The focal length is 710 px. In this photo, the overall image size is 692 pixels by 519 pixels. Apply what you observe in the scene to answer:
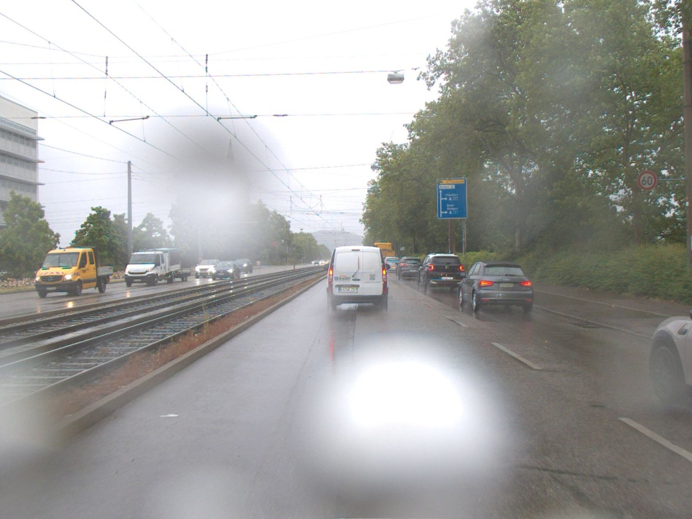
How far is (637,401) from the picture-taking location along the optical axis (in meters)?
7.84

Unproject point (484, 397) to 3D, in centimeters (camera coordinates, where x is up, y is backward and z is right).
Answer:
(-149, -807, 156)

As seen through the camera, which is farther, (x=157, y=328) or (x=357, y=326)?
(x=357, y=326)

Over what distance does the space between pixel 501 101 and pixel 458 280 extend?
1080 cm

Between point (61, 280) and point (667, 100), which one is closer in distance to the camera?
point (667, 100)

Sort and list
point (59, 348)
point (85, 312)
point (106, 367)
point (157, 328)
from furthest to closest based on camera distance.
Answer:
point (85, 312) > point (157, 328) > point (59, 348) > point (106, 367)

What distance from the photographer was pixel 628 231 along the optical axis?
117 ft

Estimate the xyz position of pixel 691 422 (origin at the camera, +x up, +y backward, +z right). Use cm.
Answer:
(-151, -688, 335)

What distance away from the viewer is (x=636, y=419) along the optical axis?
707cm

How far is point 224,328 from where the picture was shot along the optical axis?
1575 centimetres

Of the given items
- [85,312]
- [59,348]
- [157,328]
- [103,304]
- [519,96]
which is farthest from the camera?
[519,96]

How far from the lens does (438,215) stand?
6319 cm

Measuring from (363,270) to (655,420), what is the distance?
12.8 meters

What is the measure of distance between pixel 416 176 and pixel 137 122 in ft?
181

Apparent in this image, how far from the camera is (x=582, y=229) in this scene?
35664 millimetres

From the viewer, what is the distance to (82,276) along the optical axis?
36264mm

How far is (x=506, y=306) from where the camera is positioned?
19.6 m

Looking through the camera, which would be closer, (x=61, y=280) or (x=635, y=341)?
(x=635, y=341)

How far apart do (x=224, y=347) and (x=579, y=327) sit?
810 cm

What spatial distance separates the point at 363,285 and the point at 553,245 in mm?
20773

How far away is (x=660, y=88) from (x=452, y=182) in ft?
114

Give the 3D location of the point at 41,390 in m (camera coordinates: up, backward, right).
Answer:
(-1.75, -10.15, -4.27)

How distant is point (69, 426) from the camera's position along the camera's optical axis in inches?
291
